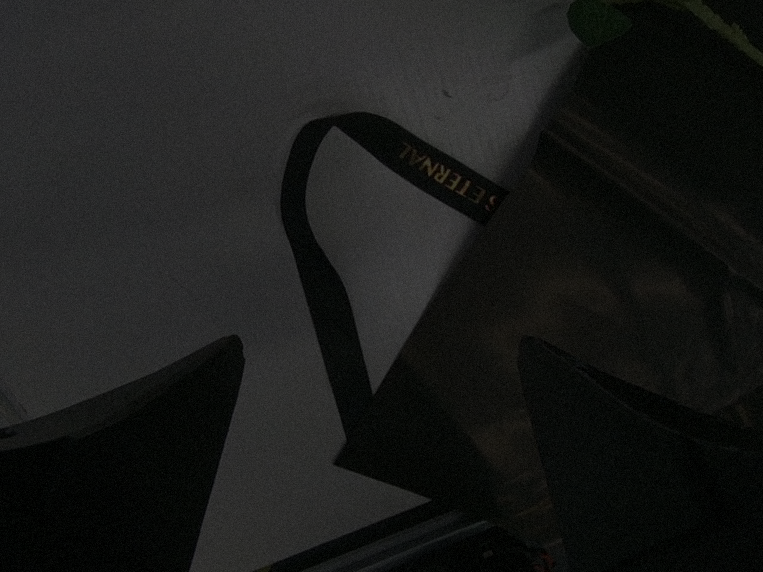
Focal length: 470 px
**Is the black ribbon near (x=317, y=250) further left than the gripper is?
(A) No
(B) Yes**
(B)

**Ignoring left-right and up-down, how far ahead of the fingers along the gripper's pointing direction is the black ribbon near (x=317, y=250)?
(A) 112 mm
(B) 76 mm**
(A)

